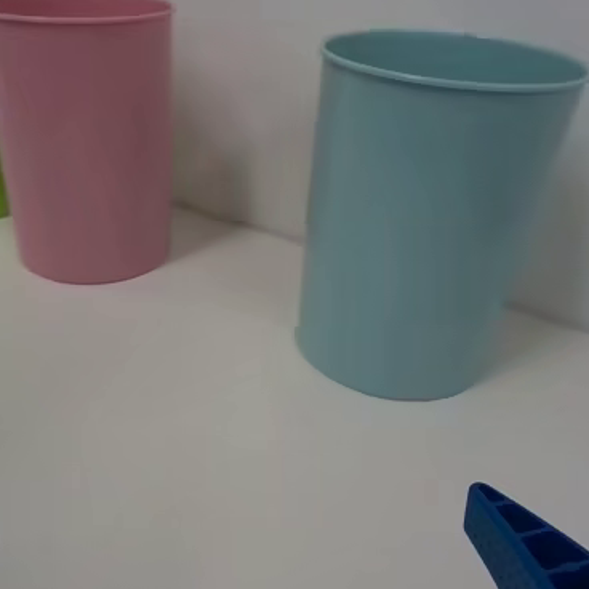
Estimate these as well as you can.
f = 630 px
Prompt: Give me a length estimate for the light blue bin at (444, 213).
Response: That's around 26.5 centimeters.

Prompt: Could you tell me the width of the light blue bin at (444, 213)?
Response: Looks like 14.3 centimeters.

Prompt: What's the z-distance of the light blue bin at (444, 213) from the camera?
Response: Depth: 36.6 centimeters.

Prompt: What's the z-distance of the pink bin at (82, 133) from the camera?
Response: It's about 49.4 centimeters away.

